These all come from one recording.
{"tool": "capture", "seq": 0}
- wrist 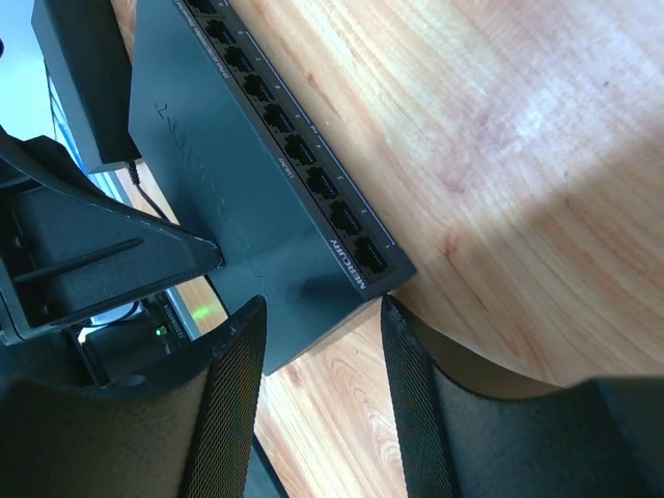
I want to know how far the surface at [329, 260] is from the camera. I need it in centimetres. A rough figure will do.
13 centimeters
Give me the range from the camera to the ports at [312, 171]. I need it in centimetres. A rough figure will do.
14 centimeters
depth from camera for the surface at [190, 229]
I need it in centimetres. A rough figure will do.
21 centimeters
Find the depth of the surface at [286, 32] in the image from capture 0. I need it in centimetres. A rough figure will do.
14 centimeters
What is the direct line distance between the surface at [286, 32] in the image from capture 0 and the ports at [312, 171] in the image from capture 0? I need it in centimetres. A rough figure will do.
5 centimeters
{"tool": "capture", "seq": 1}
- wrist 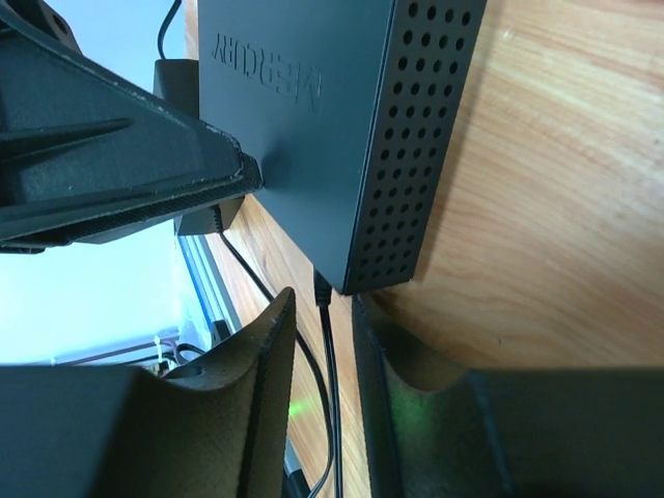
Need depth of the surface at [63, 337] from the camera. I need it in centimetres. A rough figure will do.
54 centimeters
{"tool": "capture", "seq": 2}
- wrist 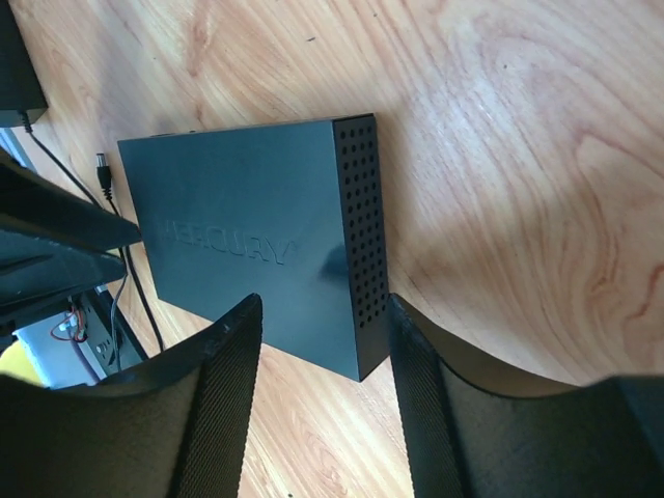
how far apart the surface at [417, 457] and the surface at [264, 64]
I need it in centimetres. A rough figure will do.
16 centimeters
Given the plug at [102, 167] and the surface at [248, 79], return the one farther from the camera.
The plug at [102, 167]
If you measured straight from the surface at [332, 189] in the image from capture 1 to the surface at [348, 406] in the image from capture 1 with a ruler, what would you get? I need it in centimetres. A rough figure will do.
11 centimeters
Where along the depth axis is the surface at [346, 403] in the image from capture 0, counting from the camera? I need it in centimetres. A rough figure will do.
20 centimeters
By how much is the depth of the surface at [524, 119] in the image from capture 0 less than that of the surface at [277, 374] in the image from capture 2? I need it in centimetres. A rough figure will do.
15 centimeters
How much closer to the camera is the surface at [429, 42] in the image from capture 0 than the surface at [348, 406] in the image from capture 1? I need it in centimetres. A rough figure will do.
7 centimeters
